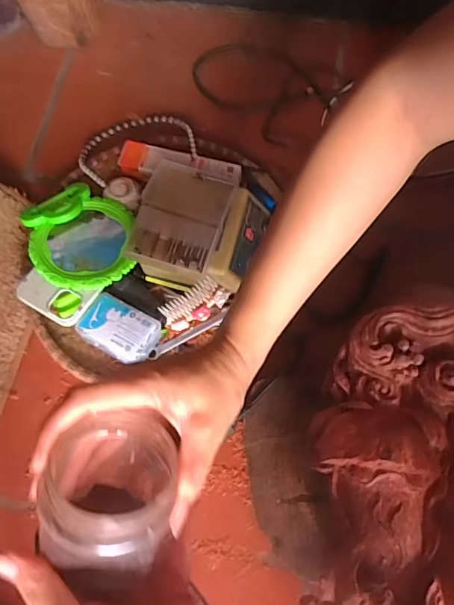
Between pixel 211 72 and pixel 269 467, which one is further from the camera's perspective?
pixel 211 72

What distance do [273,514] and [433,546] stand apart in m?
0.210

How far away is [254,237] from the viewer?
1.775 ft

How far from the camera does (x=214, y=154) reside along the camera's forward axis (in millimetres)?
608

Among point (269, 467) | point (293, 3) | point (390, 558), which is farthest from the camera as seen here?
point (293, 3)

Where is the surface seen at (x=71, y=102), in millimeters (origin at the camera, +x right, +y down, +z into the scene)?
(-225, -288, 667)

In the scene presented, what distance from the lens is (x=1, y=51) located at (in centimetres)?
68.8

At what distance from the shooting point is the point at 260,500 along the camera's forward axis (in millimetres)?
493

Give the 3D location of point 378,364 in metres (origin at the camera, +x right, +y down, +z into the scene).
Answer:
(0.106, 0.043, 0.323)

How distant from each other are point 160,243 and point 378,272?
0.264 metres

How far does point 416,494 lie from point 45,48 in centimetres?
74.3

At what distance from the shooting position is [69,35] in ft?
2.180

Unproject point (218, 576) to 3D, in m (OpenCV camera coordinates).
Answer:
(-0.009, 0.288, 0.487)

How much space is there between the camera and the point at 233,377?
0.306m

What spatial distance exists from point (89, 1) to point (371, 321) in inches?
24.27

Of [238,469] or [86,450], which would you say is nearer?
[86,450]

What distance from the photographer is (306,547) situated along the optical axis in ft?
1.500

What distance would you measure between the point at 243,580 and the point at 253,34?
69.9cm

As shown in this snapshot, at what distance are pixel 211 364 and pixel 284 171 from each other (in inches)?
15.74

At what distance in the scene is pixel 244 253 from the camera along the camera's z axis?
1.748ft

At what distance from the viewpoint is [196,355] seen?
0.314 m

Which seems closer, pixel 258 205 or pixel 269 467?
pixel 269 467

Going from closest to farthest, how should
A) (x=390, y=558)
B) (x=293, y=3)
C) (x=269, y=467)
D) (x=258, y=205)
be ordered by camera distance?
(x=390, y=558) < (x=269, y=467) < (x=258, y=205) < (x=293, y=3)
